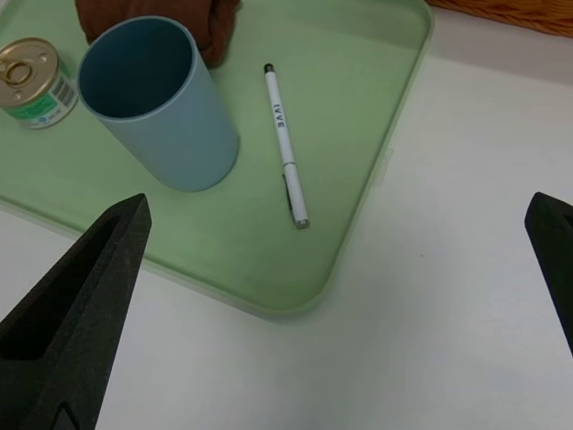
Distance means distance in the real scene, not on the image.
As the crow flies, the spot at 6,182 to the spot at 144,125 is 19.8 cm.
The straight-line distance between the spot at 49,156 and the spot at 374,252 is 26.9 cm.
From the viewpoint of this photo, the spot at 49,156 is 39.8 cm away.
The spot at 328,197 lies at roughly 33.9 cm from the camera.
